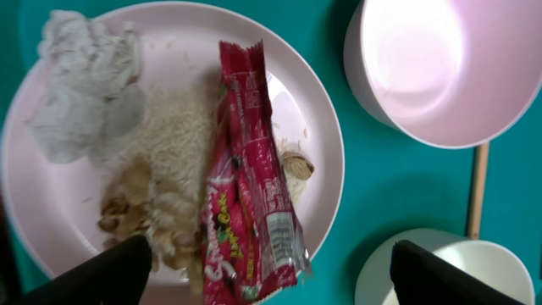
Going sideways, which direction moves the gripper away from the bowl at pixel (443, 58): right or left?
left
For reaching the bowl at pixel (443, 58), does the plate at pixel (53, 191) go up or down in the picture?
up
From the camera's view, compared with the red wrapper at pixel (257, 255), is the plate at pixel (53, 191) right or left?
left
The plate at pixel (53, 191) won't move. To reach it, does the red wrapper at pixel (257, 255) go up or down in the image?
up
